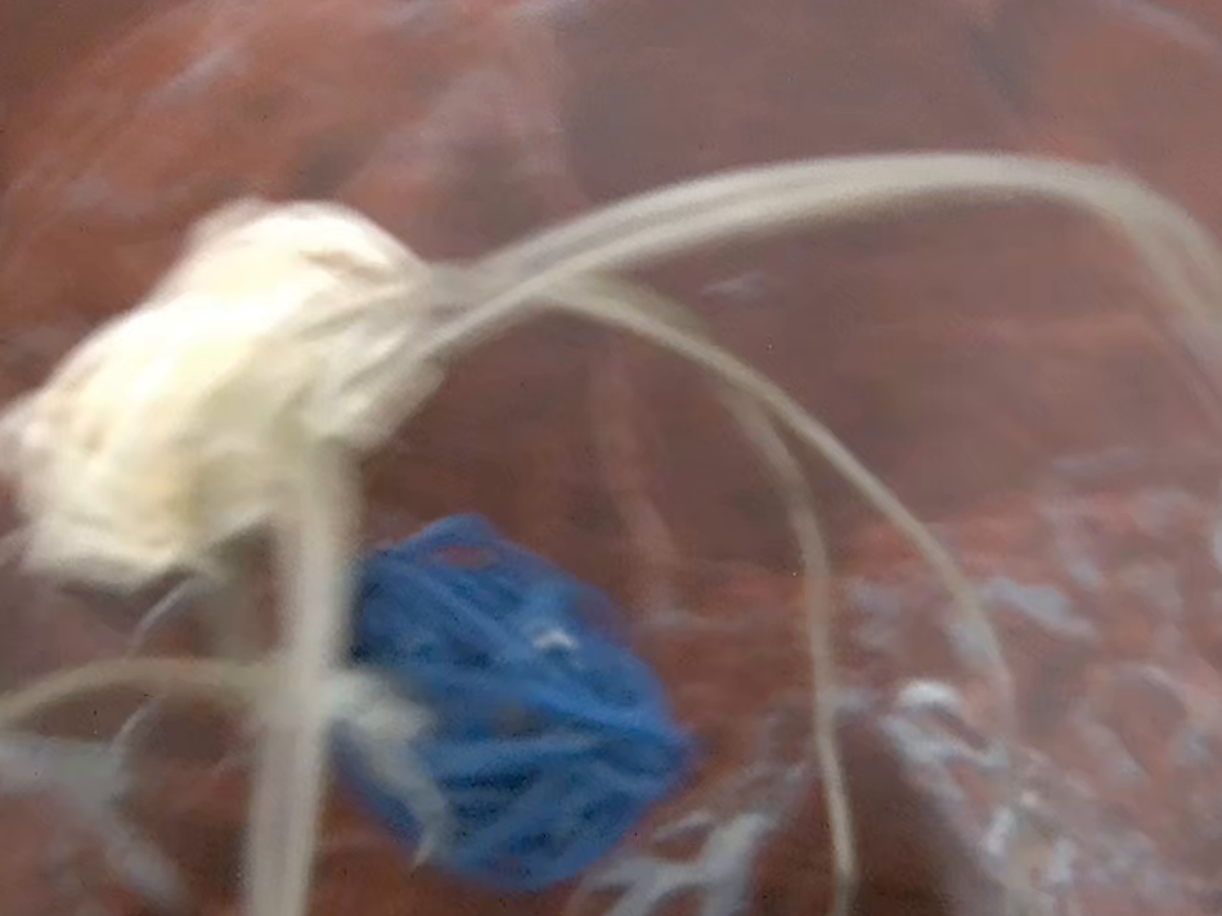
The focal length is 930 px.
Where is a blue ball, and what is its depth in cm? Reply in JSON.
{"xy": [551, 749], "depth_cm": 9.5}
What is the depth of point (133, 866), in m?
0.10
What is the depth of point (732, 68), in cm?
10.0
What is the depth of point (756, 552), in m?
0.10
